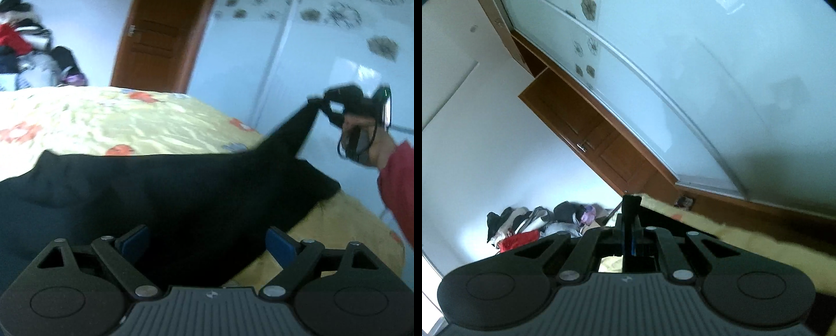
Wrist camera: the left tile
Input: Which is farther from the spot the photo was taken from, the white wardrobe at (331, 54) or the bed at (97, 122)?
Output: The white wardrobe.
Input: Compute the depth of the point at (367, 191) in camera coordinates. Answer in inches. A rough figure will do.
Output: 25 in.
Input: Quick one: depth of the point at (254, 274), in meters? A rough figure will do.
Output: 0.18 m.
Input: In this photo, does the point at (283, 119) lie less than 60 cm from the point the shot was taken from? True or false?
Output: False.
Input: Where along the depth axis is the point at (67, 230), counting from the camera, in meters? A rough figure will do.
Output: 0.14 m.
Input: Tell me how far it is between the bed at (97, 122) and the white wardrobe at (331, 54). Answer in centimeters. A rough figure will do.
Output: 85 cm.
